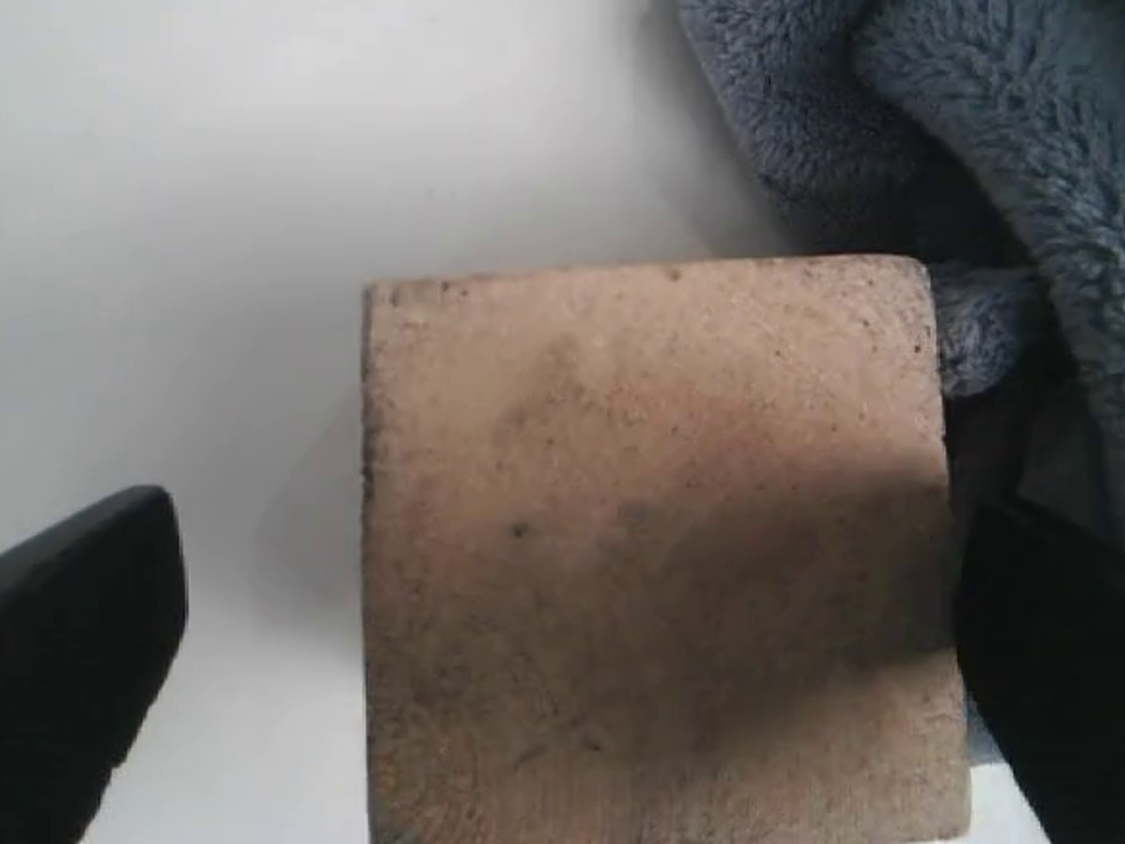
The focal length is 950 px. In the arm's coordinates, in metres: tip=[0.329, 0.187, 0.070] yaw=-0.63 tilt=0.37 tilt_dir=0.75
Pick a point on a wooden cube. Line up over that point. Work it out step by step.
Wooden cube: at (659, 534)
Spot straight below the gripper: (570, 607)
Error right in the picture ≈ 0.012 m
Error up in the picture ≈ 0.010 m
Picture right, in the arm's axes = (cos(yaw), sin(yaw)) = (cos(-0.63), sin(-0.63)) = (0.808, -0.589)
Picture up, in the arm's axes = (-sin(yaw), cos(yaw)) = (0.589, 0.808)
Move = error right * picture right + error up * picture up = 0.012 * (0.808, -0.589) + 0.010 * (0.589, 0.808) = (0.016, 0.001) m
New position = tip + move = (0.329, 0.187) + (0.016, 0.001) = (0.345, 0.188) m
Length of the move = sqrt(0.016^2 + 0.001^2) = 0.016 m
Lined up before the move (within 0.02 m)? 0.016 < 0.02, so yes
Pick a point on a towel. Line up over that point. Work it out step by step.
Towel: at (946, 95)
Spot straight below the gripper: (570, 607)
Error right in the picture ≈ 0.065 m
Error up in the picture ≈ 0.077 m
Picture right, in the arm's axes = (cos(yaw), sin(yaw)) = (cos(-0.63), sin(-0.63)) = (0.808, -0.589)
Picture up, in the arm's axes = (-sin(yaw), cos(yaw)) = (0.589, 0.808)
Move = error right * picture right + error up * picture up = 0.065 * (0.808, -0.589) + 0.077 * (0.589, 0.808) = (0.098, 0.024) m
New position = tip + move = (0.329, 0.187) + (0.098, 0.024) = (0.427, 0.211) m
Length of the move = sqrt(0.098^2 + 0.024^2) = 0.101 m
Lined up before the move (within 0.02 m)? 0.101 >= 0.02, so no
